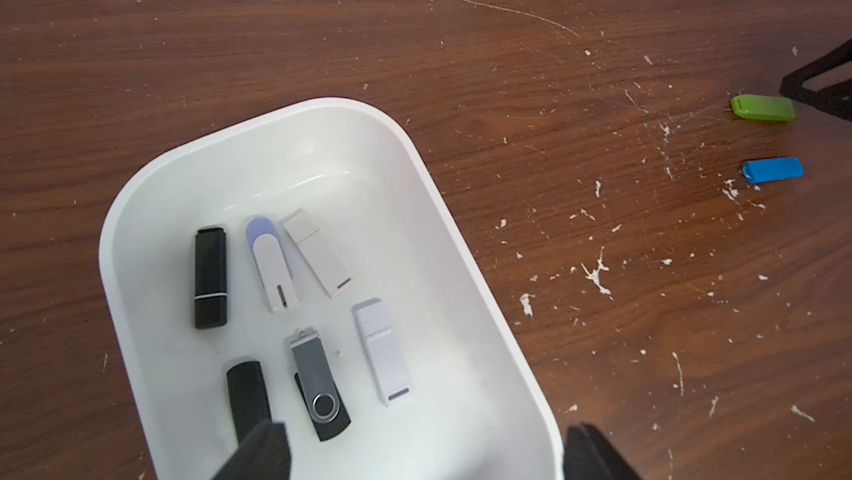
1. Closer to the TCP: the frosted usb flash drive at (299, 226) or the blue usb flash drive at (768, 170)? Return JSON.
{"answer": "frosted usb flash drive"}
